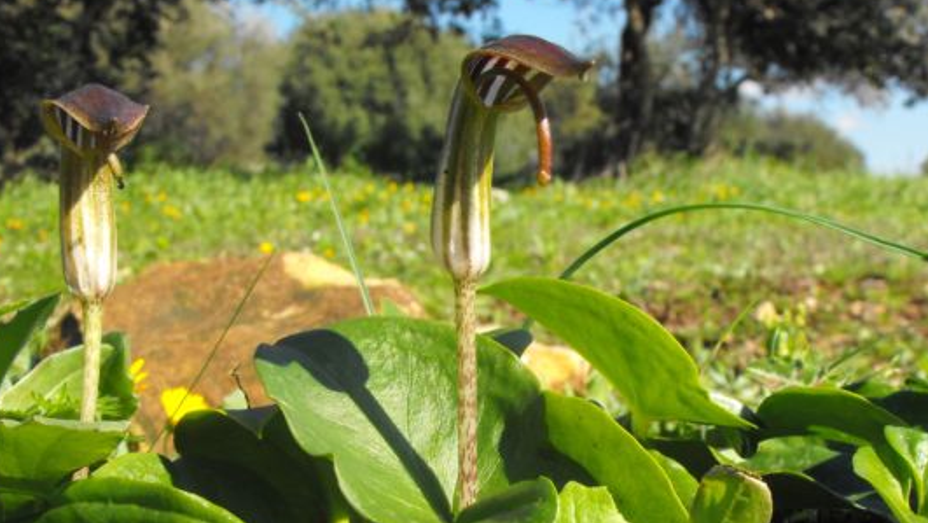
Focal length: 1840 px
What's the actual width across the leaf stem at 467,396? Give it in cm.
Approximately 0.4 cm.
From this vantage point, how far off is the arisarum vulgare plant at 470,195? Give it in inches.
Approximately 14.7 in.
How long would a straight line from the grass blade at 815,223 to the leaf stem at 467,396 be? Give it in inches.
Approximately 3.4 in.
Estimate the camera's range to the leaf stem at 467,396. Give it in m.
Approximately 0.390 m.
